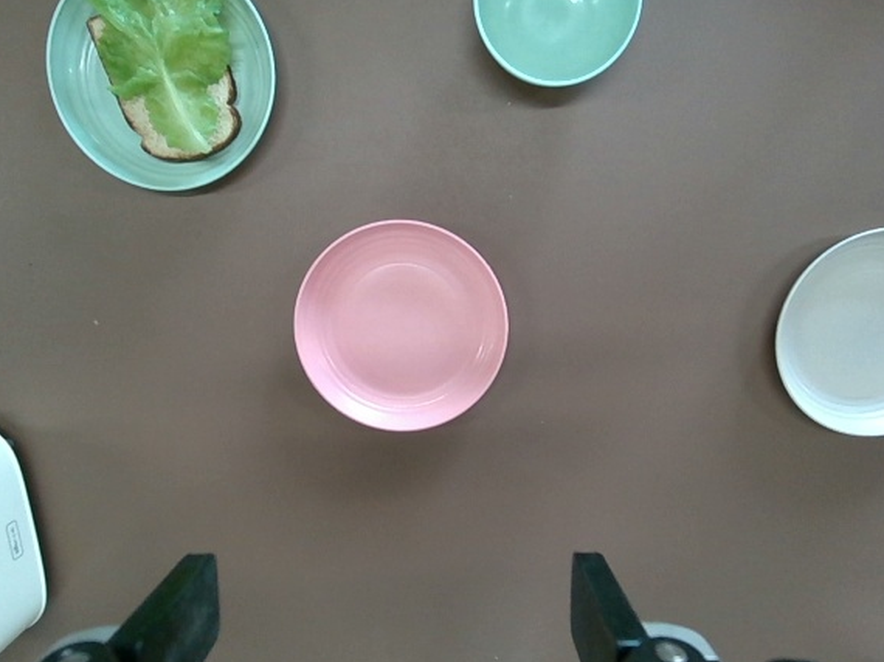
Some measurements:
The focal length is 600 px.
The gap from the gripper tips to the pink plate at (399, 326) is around 42.1 centimetres.
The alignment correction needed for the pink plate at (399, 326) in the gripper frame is 2.4 centimetres to the left and 3.9 centimetres up.
